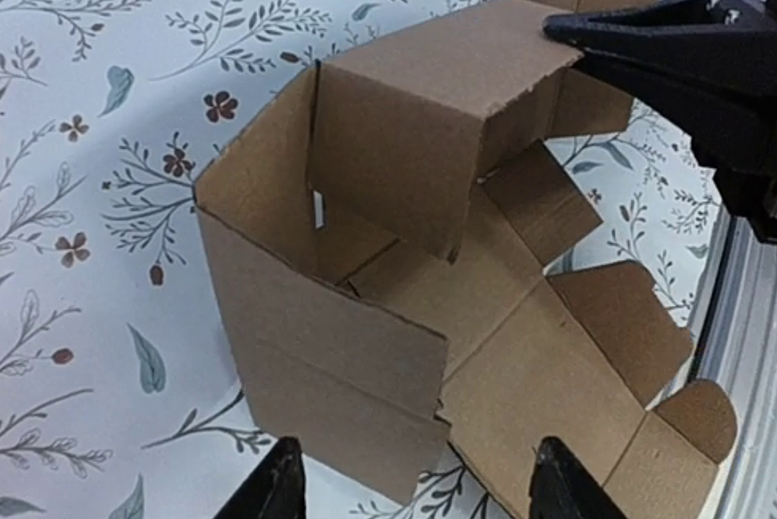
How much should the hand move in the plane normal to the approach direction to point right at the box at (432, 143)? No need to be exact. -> right by 3 millimeters, up by 40 millimeters
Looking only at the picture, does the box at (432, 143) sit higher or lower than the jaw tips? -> higher
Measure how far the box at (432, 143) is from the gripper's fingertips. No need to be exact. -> ~77 millimeters
